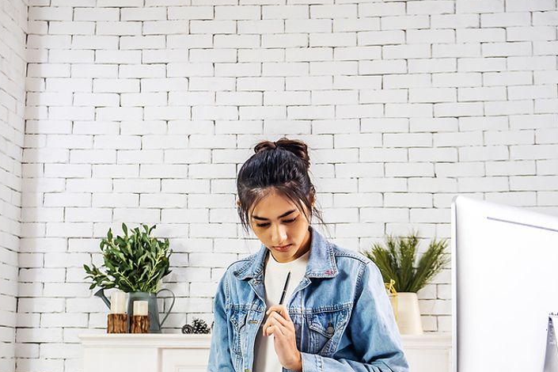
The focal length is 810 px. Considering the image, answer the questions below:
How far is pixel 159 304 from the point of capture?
3750 millimetres

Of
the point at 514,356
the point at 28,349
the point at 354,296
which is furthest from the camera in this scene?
the point at 28,349

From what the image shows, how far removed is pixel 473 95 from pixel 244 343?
2276 mm

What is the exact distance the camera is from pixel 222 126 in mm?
3904

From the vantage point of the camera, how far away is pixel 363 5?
3.97 meters

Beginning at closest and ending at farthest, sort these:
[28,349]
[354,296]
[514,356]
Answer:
[514,356], [354,296], [28,349]

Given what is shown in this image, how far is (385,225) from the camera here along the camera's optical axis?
12.4 ft

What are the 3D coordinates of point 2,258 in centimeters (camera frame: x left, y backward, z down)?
(125, -361, 33)

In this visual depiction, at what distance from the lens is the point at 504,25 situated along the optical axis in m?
3.93

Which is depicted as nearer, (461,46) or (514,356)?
(514,356)

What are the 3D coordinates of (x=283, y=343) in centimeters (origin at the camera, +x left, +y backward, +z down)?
(-1, -175, 34)

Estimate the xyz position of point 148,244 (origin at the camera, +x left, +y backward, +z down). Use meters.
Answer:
(0.59, -3.61, 0.27)

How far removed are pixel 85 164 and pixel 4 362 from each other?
1.00 m

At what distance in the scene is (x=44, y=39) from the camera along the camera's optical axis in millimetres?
3993

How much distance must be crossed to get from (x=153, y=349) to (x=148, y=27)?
1.59 m

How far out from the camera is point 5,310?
362 cm

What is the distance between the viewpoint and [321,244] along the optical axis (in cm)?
206

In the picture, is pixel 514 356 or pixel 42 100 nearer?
pixel 514 356

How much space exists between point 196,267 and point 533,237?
8.01ft

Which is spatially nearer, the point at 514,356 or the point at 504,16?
the point at 514,356

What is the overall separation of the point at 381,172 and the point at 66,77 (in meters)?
1.60

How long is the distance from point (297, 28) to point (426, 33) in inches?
24.3

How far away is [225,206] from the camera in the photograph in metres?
3.84
